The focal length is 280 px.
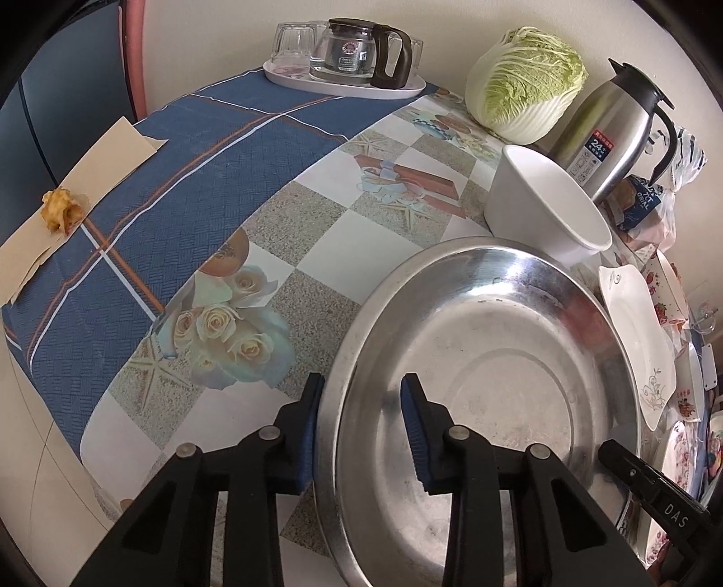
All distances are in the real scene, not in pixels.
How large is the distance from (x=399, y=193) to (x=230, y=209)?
12.5 centimetres

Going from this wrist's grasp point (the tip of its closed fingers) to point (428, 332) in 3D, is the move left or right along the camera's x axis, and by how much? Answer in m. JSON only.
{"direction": "right", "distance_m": 0.037}

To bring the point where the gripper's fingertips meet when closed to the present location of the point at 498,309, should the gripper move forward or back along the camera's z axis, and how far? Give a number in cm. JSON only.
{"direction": "forward", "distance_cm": 3.3}

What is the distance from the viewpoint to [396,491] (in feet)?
0.355

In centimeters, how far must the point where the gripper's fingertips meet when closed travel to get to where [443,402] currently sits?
4.4

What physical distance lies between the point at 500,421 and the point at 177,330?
0.184 m

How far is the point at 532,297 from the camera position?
0.165 metres

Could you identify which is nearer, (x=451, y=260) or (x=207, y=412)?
(x=207, y=412)

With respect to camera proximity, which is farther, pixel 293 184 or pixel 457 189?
pixel 457 189

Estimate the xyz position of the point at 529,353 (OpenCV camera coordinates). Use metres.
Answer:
(0.110, 0.028, 0.156)

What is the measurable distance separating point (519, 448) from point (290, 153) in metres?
0.269

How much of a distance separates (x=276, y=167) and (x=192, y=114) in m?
0.181

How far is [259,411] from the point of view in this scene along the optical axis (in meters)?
0.116

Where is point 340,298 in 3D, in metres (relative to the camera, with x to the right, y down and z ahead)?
(-0.011, -0.006, 0.149)

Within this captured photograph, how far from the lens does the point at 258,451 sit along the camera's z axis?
0.067 metres

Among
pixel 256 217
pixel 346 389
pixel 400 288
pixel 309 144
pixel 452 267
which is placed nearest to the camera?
pixel 346 389

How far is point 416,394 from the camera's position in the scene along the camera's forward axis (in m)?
0.101

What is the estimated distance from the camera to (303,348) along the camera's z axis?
134mm

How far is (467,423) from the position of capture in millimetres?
130

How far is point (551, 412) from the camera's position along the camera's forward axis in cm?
14.1

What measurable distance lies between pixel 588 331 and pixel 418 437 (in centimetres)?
16.9

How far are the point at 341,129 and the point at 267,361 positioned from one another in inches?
9.07

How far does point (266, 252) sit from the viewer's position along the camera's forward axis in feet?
0.505

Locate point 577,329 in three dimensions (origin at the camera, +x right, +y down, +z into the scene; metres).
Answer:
(0.161, 0.014, 0.159)

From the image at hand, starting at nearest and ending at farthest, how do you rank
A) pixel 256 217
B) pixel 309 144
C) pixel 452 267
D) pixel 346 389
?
pixel 346 389
pixel 452 267
pixel 256 217
pixel 309 144

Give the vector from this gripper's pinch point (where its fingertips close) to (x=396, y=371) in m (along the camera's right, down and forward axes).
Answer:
(0.018, -0.004, 0.003)

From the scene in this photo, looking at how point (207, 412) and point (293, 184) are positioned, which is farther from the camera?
point (293, 184)
